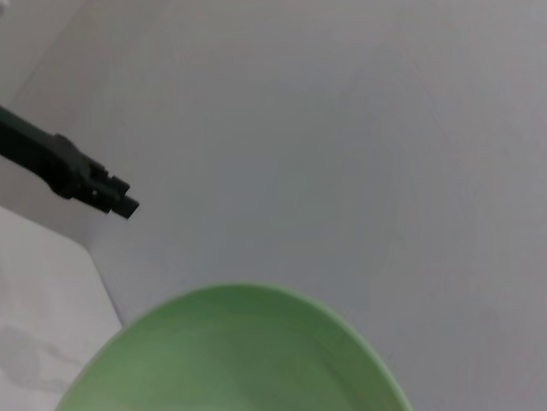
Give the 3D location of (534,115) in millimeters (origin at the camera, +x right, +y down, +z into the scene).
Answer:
(253, -87, 541)

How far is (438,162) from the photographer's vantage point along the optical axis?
588 millimetres

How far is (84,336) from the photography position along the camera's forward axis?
71.9 cm

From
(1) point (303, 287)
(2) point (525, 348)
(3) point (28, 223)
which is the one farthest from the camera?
(3) point (28, 223)

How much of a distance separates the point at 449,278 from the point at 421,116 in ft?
0.625

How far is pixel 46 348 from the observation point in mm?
641

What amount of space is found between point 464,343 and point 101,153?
0.750 metres

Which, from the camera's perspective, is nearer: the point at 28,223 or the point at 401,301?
the point at 401,301

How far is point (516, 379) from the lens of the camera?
1.536ft

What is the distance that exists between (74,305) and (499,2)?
2.123ft

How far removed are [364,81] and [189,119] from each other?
1.050 ft

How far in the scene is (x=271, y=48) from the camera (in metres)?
0.834

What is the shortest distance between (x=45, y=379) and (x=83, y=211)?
1.509 feet

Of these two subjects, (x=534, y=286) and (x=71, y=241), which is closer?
(x=534, y=286)

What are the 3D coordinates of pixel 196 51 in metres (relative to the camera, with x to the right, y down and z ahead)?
(-0.131, -0.261, 0.955)

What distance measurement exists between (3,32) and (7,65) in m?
0.076

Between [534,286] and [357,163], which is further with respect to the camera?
[357,163]

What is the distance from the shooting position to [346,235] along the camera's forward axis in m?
0.630

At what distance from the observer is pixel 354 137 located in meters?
0.673

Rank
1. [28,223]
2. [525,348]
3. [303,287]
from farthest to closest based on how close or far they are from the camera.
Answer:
[28,223]
[303,287]
[525,348]

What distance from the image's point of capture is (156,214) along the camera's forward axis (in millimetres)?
869

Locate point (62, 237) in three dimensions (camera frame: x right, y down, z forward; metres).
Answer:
(-0.347, 0.053, 0.935)

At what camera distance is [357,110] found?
2.248ft
